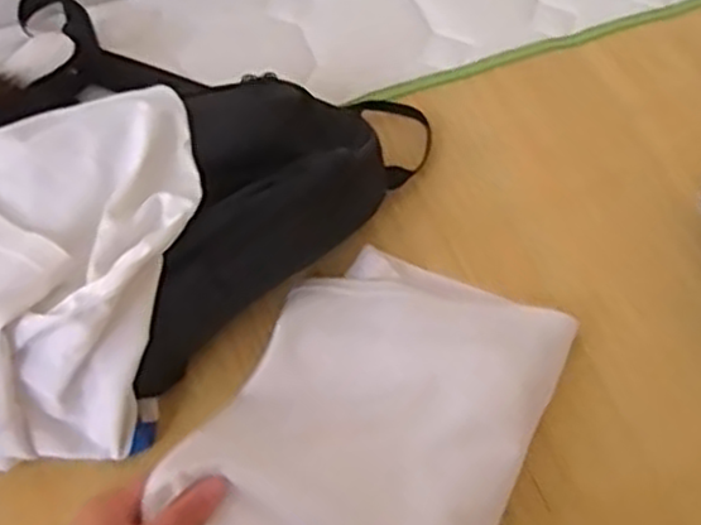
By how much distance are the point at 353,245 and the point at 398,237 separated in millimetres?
48

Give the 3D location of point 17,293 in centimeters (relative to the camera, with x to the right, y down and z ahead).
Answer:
(-21.0, 2.0, 58.7)

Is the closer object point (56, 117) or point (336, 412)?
point (336, 412)

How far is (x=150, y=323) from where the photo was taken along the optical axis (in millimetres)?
616

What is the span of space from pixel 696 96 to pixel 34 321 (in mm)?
614

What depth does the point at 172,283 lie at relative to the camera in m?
0.626

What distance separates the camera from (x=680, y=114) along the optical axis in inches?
31.17

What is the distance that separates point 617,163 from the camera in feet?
2.551

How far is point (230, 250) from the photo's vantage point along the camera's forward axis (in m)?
0.646

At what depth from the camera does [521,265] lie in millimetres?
754

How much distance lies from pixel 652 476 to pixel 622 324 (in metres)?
0.134

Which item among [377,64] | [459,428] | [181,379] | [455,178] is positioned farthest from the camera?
[377,64]

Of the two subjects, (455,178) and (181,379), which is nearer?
(181,379)

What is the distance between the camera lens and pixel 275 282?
0.703 meters

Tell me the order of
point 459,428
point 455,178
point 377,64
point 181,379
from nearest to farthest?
point 459,428, point 181,379, point 455,178, point 377,64

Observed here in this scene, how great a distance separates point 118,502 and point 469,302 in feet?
0.972

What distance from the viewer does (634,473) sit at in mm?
647

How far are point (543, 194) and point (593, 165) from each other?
57mm

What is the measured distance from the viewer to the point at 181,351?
675 millimetres

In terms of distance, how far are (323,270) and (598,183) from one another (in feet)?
0.878

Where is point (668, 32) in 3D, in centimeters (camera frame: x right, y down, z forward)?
(32.8, -23.7, 84.3)

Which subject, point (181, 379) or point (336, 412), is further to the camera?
point (181, 379)

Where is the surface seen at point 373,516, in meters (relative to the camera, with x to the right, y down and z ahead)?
(0.016, 0.162, 0.550)
